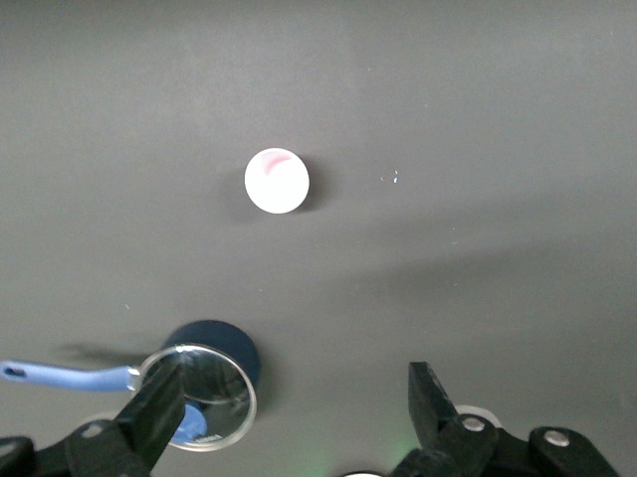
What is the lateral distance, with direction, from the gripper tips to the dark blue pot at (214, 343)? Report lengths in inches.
5.6 inches to the left

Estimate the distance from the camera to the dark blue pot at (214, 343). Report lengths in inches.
21.4 inches

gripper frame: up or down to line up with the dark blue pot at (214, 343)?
down

